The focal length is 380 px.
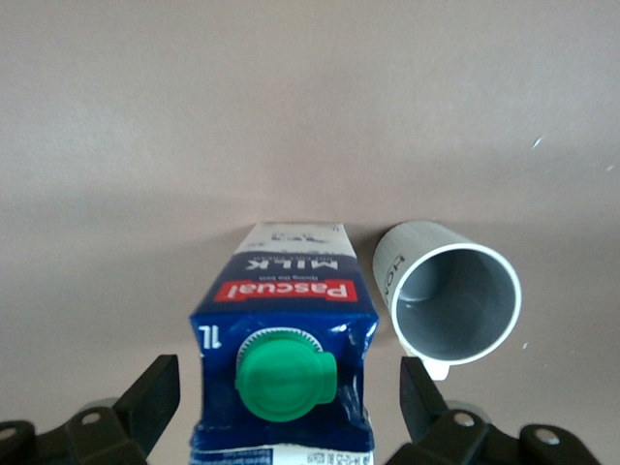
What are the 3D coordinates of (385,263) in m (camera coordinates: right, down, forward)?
(0.054, 0.020, 0.281)

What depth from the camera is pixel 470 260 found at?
295mm

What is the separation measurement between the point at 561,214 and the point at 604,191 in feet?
0.130

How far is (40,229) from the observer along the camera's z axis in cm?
32.4

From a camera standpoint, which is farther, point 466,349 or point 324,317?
point 466,349

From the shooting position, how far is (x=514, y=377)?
1.168 ft

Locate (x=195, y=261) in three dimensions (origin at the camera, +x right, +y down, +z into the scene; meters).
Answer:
(-0.104, 0.021, 0.330)

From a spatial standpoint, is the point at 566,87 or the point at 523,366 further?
the point at 523,366

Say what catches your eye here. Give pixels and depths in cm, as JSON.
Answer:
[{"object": "milk", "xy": [286, 290], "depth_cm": 16.2}]

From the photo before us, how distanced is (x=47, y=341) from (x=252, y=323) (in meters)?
0.317

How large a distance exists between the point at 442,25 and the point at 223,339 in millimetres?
284

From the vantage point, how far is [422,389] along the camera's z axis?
0.124 meters

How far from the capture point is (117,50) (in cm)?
29.2

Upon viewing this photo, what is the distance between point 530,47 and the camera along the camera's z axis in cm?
29.1

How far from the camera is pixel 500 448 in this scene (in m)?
0.101

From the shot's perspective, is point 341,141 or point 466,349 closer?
point 466,349

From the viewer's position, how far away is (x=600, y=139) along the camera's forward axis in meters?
0.307

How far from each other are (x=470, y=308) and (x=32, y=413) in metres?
0.419
